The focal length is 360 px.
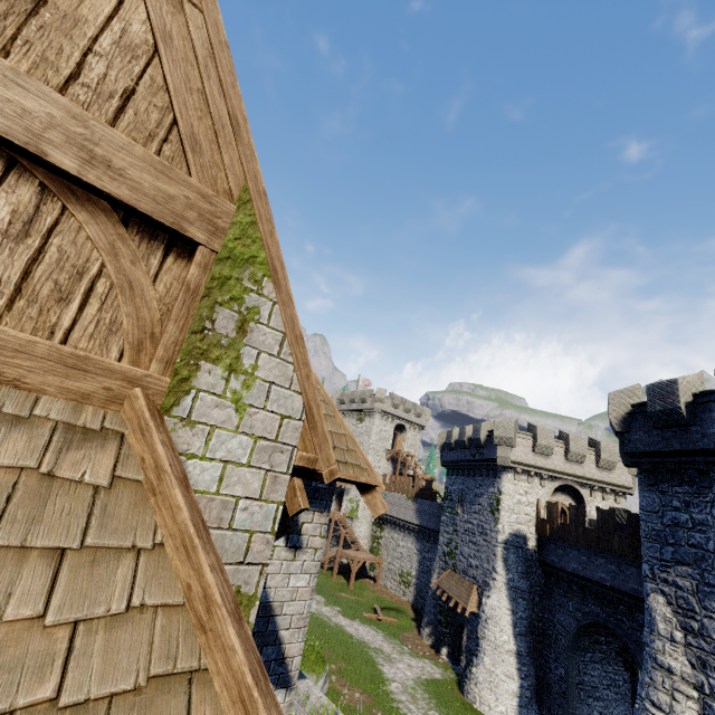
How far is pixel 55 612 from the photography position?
4.20 feet

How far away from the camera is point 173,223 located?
7.16ft

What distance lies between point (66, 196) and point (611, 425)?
2017 centimetres

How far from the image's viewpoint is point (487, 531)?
25.2 metres

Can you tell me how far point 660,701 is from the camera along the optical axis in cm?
1231

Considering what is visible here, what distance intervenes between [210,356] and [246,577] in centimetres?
137

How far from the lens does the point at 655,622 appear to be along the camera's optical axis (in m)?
13.2

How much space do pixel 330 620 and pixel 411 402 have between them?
29944mm

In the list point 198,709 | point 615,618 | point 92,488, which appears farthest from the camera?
point 615,618

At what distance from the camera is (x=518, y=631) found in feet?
71.3

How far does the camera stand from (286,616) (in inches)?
214

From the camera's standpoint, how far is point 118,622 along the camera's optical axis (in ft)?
4.57

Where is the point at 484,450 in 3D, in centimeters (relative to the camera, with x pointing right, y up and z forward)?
(969, -713, 2733)

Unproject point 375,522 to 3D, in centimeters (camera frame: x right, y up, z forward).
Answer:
(240, -2148, 4659)

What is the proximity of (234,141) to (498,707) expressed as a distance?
29.1m

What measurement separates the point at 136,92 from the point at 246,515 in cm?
274

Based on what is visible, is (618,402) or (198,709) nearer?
(198,709)

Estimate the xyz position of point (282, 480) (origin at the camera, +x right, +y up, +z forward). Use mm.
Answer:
(-510, -834, 2416)

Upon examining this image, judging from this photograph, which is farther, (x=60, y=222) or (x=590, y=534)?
(x=590, y=534)

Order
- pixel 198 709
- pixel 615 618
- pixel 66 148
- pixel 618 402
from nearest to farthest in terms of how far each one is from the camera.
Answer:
pixel 198 709
pixel 66 148
pixel 618 402
pixel 615 618

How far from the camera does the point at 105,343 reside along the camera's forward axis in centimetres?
196

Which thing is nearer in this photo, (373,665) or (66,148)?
(66,148)

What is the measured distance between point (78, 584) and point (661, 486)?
19122mm
